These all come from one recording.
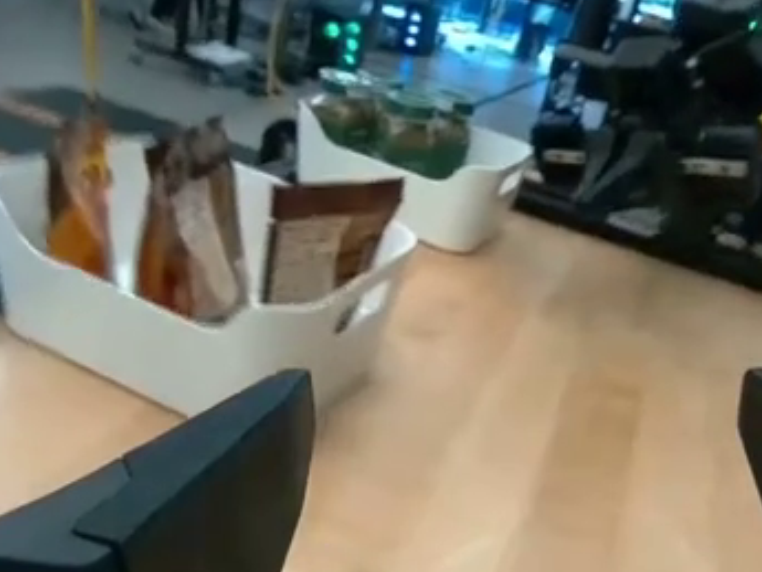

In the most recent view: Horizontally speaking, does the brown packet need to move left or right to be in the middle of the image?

Right.

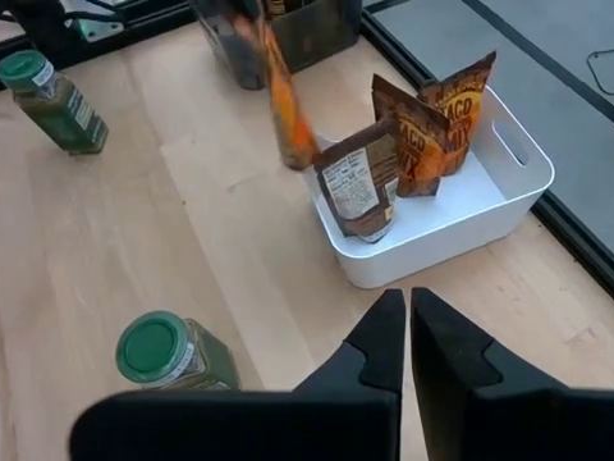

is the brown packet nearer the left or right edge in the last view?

Right.

